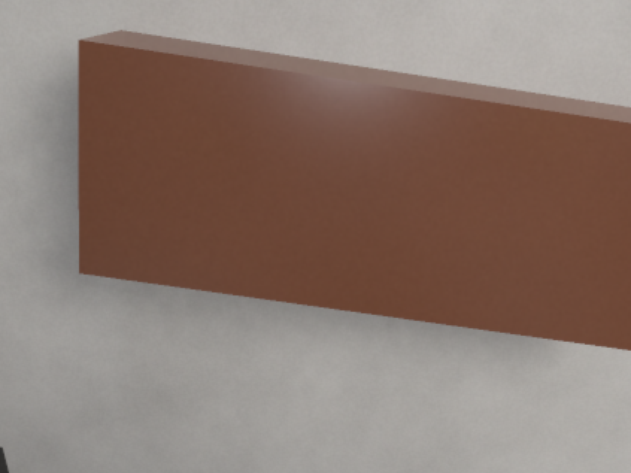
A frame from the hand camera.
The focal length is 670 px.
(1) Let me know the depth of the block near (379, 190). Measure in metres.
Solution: 0.15 m
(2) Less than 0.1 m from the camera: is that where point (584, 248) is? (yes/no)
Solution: no
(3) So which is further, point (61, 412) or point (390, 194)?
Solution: point (61, 412)
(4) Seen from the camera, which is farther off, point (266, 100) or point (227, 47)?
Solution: point (227, 47)
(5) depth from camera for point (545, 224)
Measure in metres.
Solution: 0.15 m
